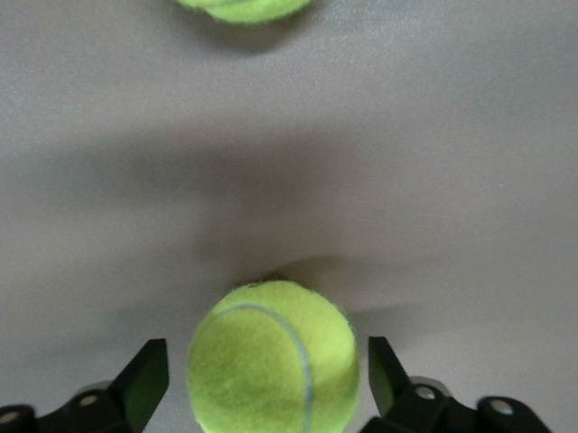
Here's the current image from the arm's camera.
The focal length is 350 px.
> How far back is the surface at (258, 186) relative to the ball near (271, 356), as seen by the camera?
a) 116mm
b) 16mm
c) 31mm
d) 60mm
c) 31mm
> Depth to the surface at (184, 317), please.
a) 167mm
b) 249mm
a) 167mm
> Could you estimate how far the surface at (492, 327) is from the camera?
a) 549mm
b) 983mm
c) 172mm
d) 307mm
c) 172mm
> Which lies at the greater depth: the surface at (444, 279) or the surface at (92, 112)?
a) the surface at (92, 112)
b) the surface at (444, 279)
b) the surface at (444, 279)
> Estimate the distance between the camera and the surface at (74, 311).
a) 270mm
b) 165mm
c) 440mm
d) 101mm
b) 165mm
